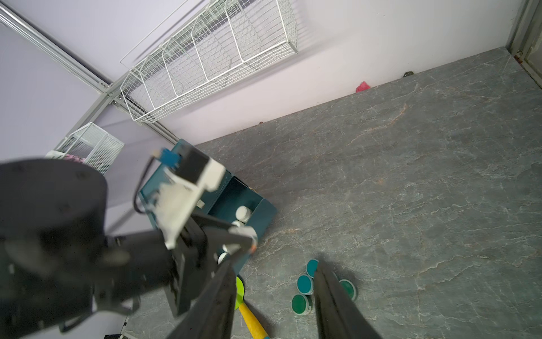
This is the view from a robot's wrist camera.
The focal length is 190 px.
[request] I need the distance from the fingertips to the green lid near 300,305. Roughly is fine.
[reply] 358 mm
